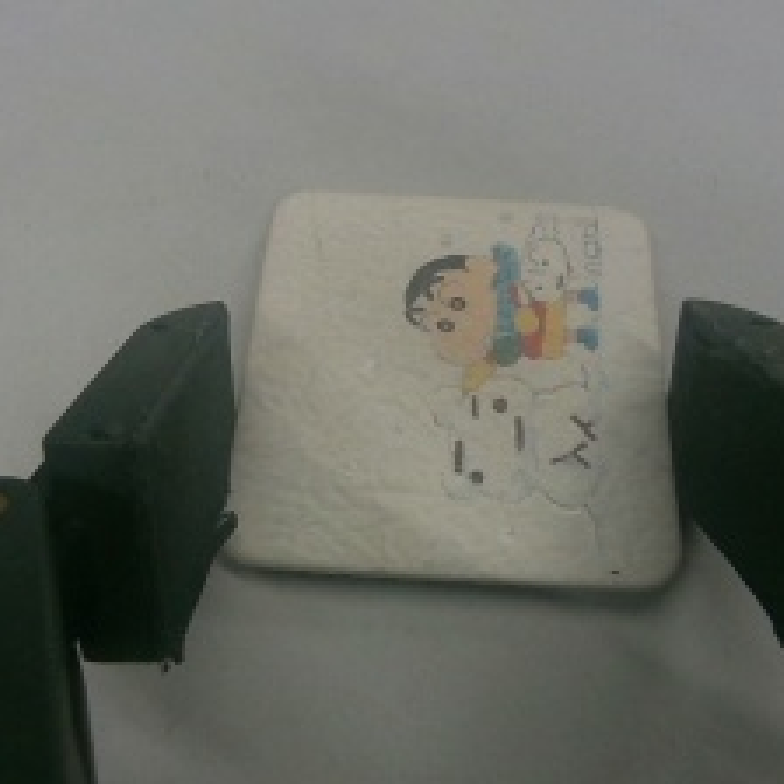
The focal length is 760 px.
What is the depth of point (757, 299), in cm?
11.7
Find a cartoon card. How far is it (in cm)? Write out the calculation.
Pixel: (460, 404)
Edges: (246, 377), (665, 402)
Apparent size = √((665 − 246)² + (402 − 377)²) = 420 px
Actual size ≈ 5.1 cm
Depth = focal length × actual size / apparent size = 760 × 5.1 / 420 = 9.2 cm
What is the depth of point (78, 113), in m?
0.131
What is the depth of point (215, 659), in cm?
9.2
